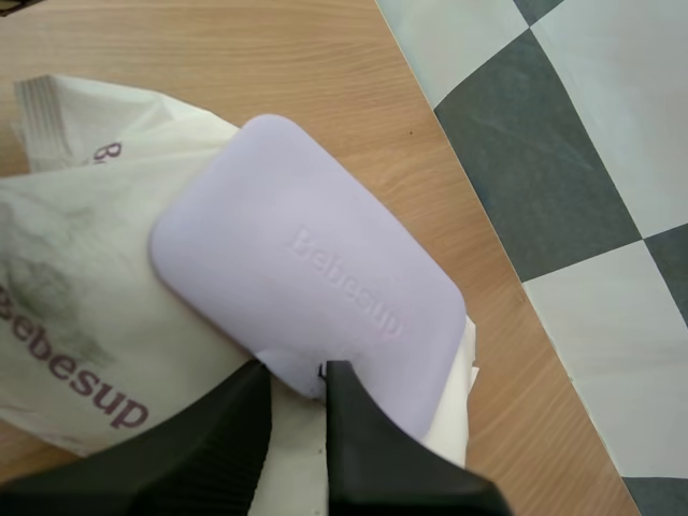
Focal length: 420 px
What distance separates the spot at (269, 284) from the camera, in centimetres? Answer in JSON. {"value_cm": 12.1}
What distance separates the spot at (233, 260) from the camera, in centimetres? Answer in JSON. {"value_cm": 11.7}
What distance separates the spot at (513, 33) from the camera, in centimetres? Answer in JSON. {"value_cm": 27.3}
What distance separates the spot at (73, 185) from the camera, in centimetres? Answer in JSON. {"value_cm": 11.0}
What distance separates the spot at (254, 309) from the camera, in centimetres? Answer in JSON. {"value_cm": 11.8}
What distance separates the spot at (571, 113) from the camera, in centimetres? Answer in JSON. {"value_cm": 26.3}
